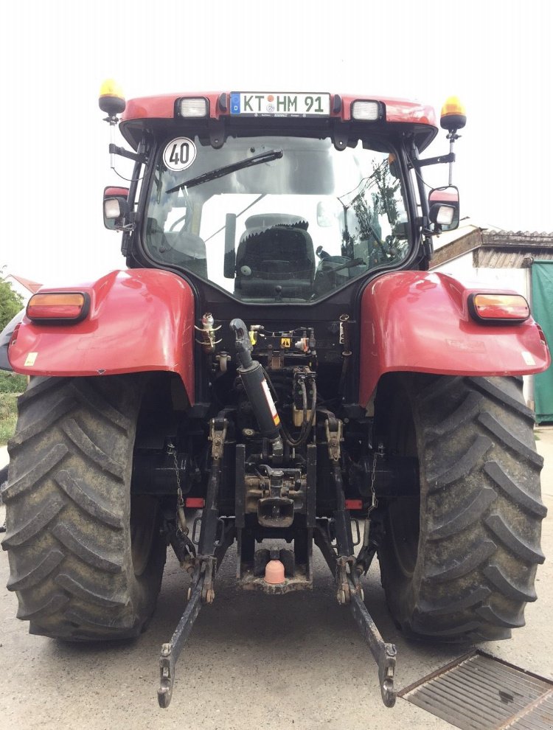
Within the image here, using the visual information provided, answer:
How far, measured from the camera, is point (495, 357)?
2.20m

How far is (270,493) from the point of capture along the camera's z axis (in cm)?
250

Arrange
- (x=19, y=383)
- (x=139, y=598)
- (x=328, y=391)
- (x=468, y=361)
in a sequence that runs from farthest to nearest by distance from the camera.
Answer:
(x=19, y=383), (x=328, y=391), (x=139, y=598), (x=468, y=361)

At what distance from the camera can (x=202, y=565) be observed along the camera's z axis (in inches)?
94.8

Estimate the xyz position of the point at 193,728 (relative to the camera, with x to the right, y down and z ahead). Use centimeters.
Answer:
(-29, 126, 209)

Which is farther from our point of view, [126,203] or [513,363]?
[126,203]

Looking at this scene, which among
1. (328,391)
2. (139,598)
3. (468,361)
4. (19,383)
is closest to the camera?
(468,361)

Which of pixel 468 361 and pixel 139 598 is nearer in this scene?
pixel 468 361

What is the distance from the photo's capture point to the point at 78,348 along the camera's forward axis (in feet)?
7.21

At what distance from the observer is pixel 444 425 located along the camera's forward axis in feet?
7.77

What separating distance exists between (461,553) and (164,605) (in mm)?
1662

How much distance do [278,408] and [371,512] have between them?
0.66m

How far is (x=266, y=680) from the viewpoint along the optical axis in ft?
7.92

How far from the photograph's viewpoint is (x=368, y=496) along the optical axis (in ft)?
9.16

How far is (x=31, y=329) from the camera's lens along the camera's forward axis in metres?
2.30

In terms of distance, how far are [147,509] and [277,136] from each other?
198cm

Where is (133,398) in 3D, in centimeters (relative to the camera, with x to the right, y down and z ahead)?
(-58, 14, 246)

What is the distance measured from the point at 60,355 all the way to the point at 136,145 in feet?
5.46

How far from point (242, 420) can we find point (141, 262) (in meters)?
0.95

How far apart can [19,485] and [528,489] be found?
1.92 metres

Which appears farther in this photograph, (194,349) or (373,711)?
(194,349)

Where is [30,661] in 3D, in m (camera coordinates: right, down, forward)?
(-1.05, 1.26, 2.56)

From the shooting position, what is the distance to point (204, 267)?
2.98 m
